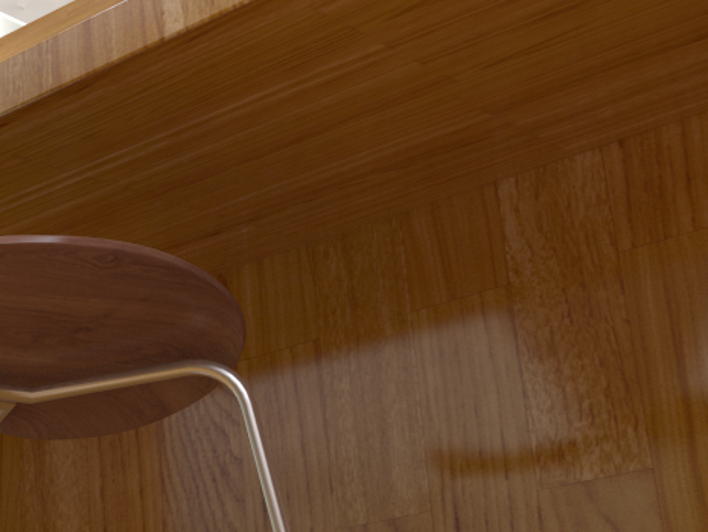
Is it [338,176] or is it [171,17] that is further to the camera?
[338,176]

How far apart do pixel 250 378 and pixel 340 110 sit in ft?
1.46

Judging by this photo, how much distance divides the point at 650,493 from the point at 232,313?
1.36 ft

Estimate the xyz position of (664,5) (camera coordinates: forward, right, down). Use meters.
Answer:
(0.98, 0.23, -0.19)

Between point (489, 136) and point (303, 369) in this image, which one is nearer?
point (489, 136)

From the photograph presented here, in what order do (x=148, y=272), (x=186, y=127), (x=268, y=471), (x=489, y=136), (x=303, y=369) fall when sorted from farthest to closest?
(x=303, y=369), (x=489, y=136), (x=186, y=127), (x=268, y=471), (x=148, y=272)

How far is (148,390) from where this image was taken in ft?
3.56

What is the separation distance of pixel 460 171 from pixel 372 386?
0.24 metres

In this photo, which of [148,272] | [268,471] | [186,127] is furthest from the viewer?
[186,127]

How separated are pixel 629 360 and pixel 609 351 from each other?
0.02 meters

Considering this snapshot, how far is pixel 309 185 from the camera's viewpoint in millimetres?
1283

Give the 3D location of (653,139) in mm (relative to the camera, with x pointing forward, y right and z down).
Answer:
(1221, 276, -116)

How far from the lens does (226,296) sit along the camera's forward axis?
98cm

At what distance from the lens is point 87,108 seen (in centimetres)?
107

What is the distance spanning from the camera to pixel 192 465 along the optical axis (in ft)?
4.93

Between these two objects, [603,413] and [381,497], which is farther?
[381,497]

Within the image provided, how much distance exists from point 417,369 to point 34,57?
49 centimetres

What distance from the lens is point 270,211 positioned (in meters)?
1.34

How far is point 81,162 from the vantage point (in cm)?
118

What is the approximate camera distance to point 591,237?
124cm

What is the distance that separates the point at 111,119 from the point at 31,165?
12cm

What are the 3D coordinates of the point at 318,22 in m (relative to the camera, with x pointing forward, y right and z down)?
(0.96, -0.03, -0.17)

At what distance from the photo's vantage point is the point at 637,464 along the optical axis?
1178 millimetres
